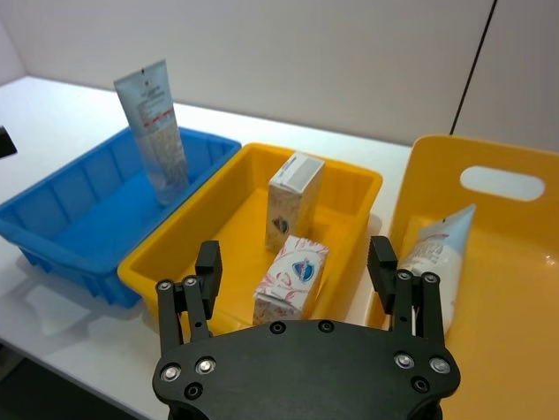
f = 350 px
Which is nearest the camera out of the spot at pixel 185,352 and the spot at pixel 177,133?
The spot at pixel 185,352.
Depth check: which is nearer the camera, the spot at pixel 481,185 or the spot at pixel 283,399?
The spot at pixel 283,399.
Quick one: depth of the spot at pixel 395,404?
95mm.
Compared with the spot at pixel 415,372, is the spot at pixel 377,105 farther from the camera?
Yes.
